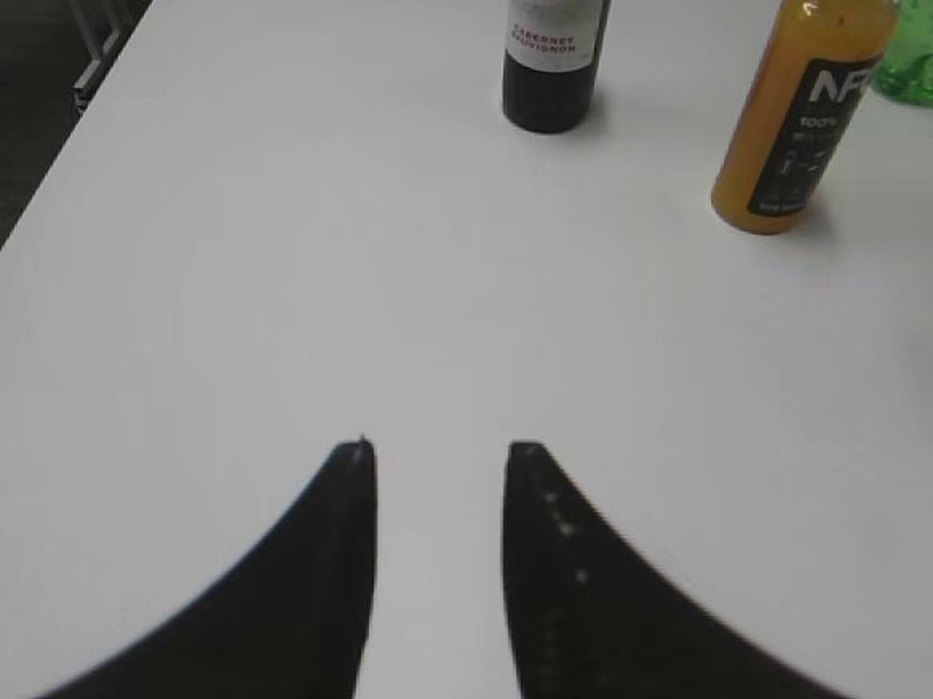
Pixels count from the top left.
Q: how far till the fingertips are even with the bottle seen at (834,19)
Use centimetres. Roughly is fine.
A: About 28 centimetres.
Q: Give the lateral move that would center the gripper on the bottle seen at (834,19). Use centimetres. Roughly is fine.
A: 18 centimetres to the right, approximately.
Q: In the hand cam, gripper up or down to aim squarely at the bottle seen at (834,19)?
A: That's a move up.
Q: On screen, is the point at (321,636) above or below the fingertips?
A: The point at (321,636) appears below the fingertips in the picture.
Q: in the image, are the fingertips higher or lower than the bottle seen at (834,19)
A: In the image, the fingertips appear lower than the bottle seen at (834,19).
